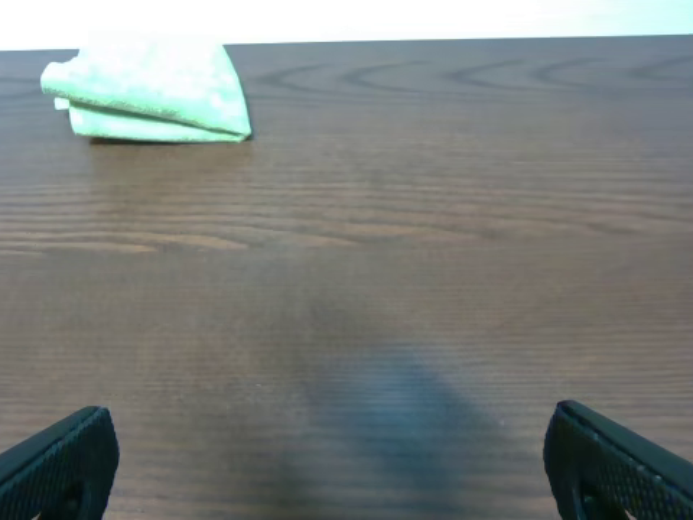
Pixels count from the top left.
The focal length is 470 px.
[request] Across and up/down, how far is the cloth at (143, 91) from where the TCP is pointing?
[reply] Left 14.2 cm, up 3.0 cm.
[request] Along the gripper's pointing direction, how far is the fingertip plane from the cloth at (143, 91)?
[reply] Approx. 32.0 cm.
